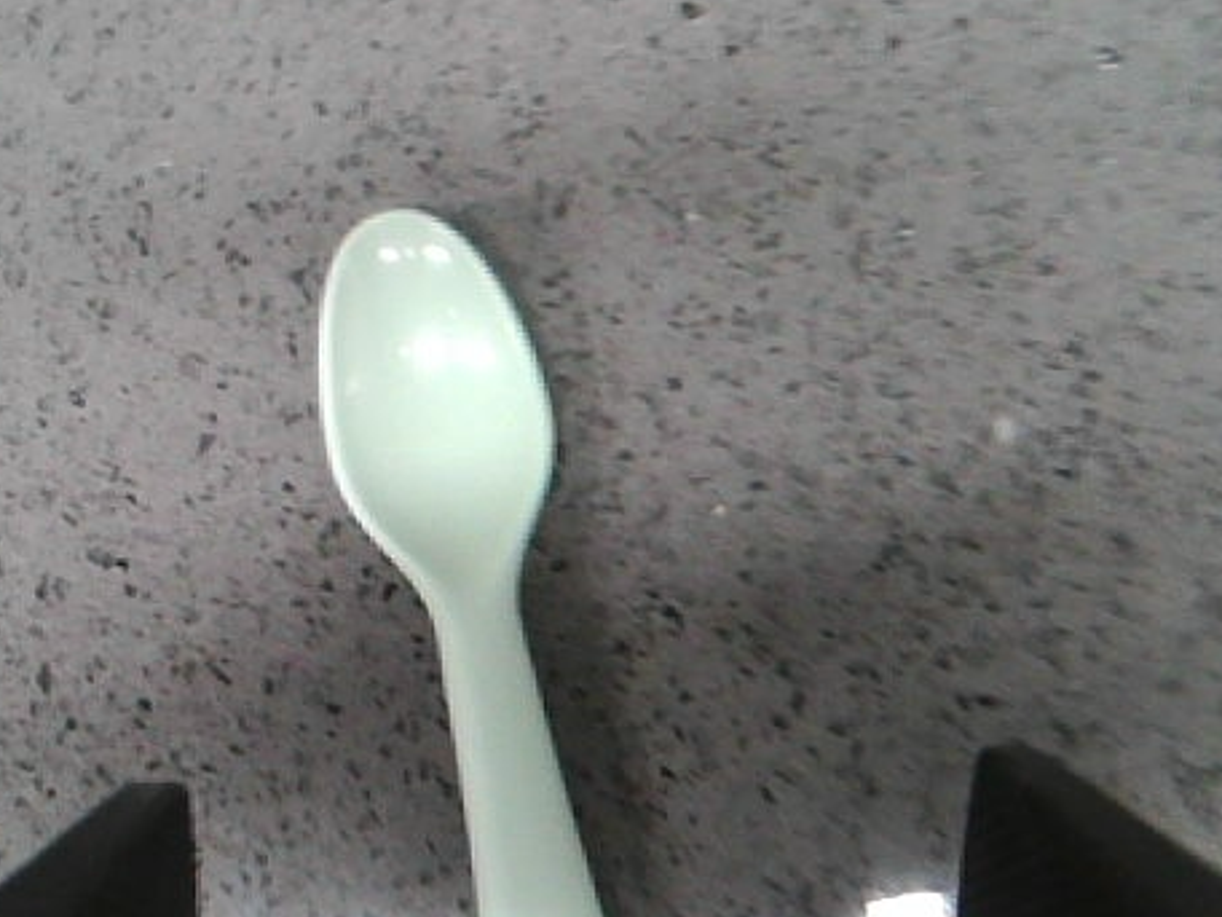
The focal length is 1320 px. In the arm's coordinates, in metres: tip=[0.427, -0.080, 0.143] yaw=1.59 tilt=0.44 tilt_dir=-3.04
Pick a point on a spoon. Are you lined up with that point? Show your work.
Spoon: pixel (438, 427)
Where the gripper would land: (584, 752)
Error right in the picture: about -0.021 m
Error up in the picture: about 0.046 m
Picture right, in the arm's axes = (cos(yaw), sin(yaw)) = (cos(1.59), sin(1.59)) = (-0.019, 1.000)
Picture up, in the arm's axes = (-sin(yaw), cos(yaw)) = (-1.000, -0.019)
Move = error right * picture right + error up * picture up = -0.021 * (-0.019, 1.000) + 0.046 * (-1.000, -0.019) = (-0.046, -0.022) m
New position = tip + move = (0.427, -0.080) + (-0.046, -0.022) = (0.381, -0.102) m
Length of the move = sqrt((-0.046)^2 + (-0.022)^2) = 0.051 m
Lined up (within 0.02 m)? 0.051 >= 0.02, so no
